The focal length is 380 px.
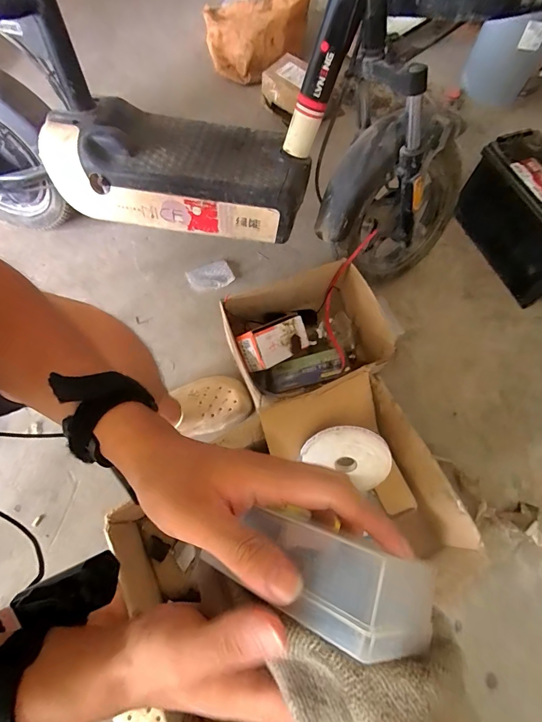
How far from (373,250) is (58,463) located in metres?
0.92

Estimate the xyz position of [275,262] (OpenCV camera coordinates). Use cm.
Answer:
(1.2, -28.8, 109.9)

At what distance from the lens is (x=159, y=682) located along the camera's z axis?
7.15 inches

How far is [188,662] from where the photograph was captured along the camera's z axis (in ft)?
0.56

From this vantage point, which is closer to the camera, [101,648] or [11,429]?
[101,648]

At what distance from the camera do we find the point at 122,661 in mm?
195

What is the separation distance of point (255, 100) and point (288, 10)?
28.6cm

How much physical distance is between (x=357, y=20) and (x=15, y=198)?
35.52 inches

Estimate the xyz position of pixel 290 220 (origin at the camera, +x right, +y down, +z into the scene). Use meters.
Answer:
(0.043, -0.309, 0.829)

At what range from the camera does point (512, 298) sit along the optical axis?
1.09m

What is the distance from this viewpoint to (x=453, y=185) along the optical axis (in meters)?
0.93

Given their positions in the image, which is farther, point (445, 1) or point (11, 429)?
point (11, 429)

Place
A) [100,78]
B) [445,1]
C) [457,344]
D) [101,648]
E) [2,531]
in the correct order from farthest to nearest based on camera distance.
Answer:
[100,78] → [457,344] → [2,531] → [445,1] → [101,648]

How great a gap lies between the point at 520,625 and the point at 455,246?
0.98 m

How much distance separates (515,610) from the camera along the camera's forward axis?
787 millimetres

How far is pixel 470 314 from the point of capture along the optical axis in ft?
3.37

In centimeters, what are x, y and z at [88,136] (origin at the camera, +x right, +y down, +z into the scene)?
(-36.1, -44.5, 74.5)

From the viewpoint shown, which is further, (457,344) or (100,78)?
(100,78)

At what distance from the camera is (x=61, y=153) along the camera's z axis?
760mm

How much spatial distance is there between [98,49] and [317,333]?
118.7 cm

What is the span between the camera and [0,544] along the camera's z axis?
0.79m

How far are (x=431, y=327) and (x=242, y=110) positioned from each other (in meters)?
1.01

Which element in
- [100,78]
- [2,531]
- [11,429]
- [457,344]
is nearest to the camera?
[2,531]
